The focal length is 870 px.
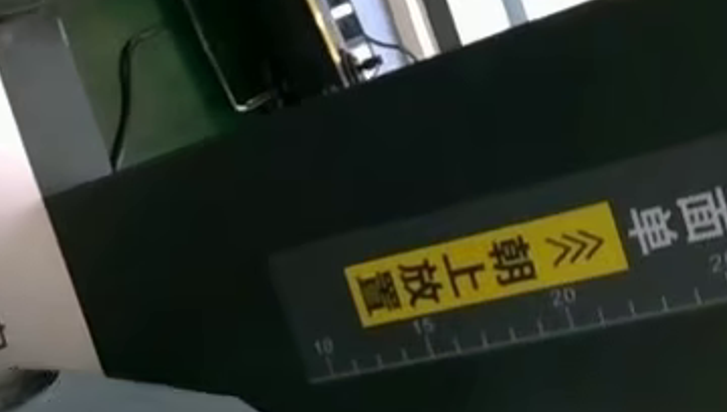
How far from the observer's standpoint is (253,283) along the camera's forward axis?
1.071 feet

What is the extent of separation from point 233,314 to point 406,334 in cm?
7.0

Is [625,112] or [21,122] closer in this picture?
[625,112]

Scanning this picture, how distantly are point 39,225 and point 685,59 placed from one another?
0.825 ft

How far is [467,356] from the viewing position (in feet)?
0.973

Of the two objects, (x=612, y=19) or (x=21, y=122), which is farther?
(x=21, y=122)

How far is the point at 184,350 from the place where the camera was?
34.5 cm

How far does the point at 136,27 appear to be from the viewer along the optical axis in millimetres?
502

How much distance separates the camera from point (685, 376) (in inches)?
10.56

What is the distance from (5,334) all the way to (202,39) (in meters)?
0.274

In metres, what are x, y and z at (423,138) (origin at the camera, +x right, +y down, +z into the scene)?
(0.020, -0.023, 0.289)

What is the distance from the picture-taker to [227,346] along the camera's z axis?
337 mm

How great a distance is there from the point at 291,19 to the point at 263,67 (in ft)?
0.128

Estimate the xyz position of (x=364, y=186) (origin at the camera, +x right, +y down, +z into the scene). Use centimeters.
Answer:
(0.1, -0.7, 30.1)

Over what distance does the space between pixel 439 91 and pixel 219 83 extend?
0.306 metres

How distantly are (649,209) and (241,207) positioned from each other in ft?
0.475

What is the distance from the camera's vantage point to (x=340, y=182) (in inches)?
11.97

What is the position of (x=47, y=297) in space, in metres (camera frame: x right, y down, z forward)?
(-0.124, 0.036, 0.348)

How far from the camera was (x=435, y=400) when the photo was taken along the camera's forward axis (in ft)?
1.003

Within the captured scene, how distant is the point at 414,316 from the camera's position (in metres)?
0.302
